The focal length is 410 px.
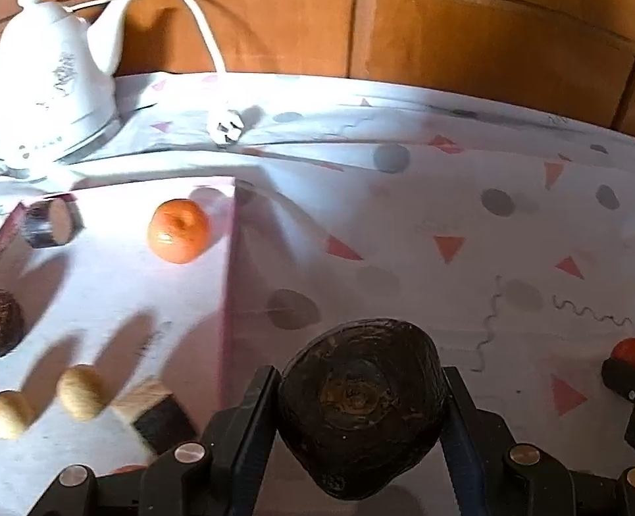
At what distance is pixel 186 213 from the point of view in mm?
233

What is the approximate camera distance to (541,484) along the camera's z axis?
0.193ft

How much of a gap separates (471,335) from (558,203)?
0.659 ft

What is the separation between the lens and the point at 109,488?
0.066m

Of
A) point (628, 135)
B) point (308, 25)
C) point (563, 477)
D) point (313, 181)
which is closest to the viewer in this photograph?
point (563, 477)

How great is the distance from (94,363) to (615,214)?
0.448m

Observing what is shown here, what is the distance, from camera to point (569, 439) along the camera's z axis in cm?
16.6

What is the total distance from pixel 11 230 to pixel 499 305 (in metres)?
0.352

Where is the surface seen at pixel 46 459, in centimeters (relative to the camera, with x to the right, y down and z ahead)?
(-13.5, 9.5, 14.6)

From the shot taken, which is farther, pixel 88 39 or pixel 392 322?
pixel 88 39

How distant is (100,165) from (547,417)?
1.284ft

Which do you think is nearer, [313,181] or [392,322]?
[392,322]

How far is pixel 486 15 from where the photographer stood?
1.257 feet

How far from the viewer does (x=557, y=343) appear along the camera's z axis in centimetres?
21.7

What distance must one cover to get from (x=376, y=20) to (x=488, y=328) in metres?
0.370

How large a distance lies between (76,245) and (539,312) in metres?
0.327

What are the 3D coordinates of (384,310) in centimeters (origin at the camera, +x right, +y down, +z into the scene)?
(3.8, 3.0, 22.8)

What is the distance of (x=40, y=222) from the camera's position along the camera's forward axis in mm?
234

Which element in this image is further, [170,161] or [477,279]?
[170,161]

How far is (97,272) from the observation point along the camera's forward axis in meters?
0.238

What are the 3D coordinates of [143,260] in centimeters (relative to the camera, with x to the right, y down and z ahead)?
(-11.4, 0.1, 24.7)

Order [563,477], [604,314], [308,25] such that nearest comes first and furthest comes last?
[563,477], [604,314], [308,25]

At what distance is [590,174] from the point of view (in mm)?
339
